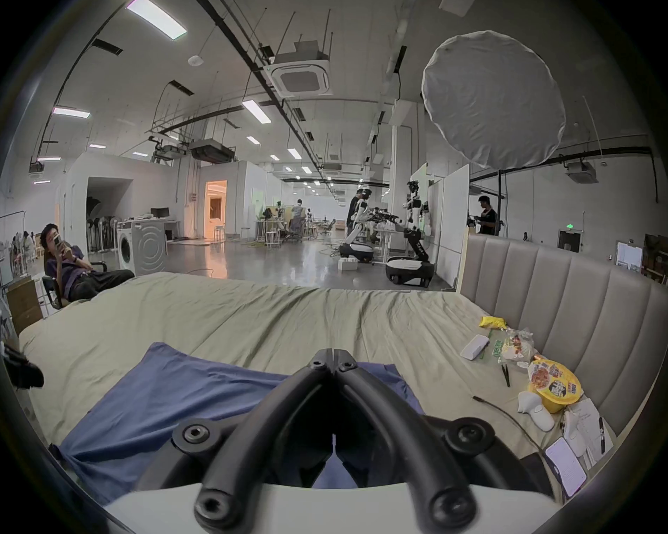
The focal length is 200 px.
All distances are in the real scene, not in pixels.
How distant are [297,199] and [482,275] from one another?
712.6cm

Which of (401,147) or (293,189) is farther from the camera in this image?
(293,189)

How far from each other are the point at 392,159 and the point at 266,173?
15.684 ft

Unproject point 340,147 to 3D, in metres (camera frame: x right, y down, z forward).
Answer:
(0.243, -4.712, 7.007)

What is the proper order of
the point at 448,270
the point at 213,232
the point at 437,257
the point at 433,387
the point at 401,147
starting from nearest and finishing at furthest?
the point at 433,387 → the point at 448,270 → the point at 437,257 → the point at 401,147 → the point at 213,232

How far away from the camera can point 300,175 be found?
723.7 cm

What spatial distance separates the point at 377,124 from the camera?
5459 mm

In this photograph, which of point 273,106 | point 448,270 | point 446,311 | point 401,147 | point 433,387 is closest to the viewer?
point 433,387

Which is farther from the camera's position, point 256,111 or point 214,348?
point 256,111

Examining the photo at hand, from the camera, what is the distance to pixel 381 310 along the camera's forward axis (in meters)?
0.782

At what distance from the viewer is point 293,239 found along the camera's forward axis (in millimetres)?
6534

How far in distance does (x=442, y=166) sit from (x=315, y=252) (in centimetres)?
560.2

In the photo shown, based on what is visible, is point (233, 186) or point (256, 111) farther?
point (233, 186)

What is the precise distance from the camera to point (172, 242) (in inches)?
216.92

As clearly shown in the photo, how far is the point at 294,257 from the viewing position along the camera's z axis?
4540mm

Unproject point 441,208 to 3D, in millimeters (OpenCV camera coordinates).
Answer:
(1889, -1025, 3071)

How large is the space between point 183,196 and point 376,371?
8106mm

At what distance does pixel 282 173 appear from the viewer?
720.3 centimetres

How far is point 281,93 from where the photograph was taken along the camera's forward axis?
2.715 meters

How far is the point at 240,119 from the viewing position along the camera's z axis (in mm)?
5191

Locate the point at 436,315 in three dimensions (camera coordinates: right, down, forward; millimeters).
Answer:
(420, 201, 739)

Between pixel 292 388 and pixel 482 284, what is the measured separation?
103.4cm

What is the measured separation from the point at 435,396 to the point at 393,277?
2.577 m
